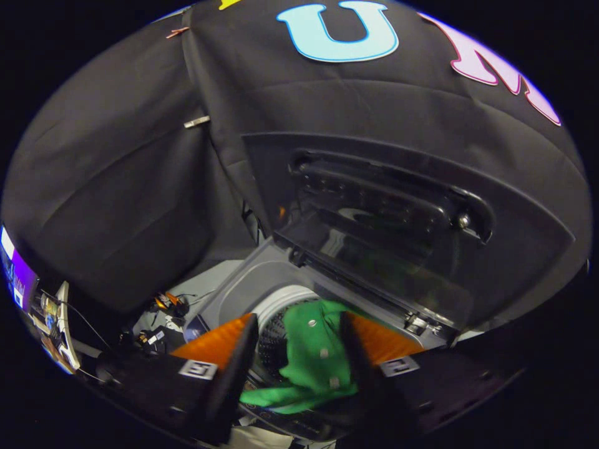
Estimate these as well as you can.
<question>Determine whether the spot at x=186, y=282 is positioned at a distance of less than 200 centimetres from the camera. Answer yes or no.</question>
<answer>yes</answer>
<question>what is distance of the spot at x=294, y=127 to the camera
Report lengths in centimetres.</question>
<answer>Around 60 centimetres.</answer>
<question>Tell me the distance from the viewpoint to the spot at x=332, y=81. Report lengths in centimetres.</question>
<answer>Approximately 41 centimetres.</answer>
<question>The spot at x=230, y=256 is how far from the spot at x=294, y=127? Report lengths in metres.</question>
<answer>I get 0.88 metres.</answer>
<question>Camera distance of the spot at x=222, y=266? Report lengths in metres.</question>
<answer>The spot at x=222, y=266 sits about 1.12 metres away.</answer>
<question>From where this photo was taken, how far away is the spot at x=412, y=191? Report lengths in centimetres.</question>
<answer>Roughly 12 centimetres from the viewpoint.</answer>
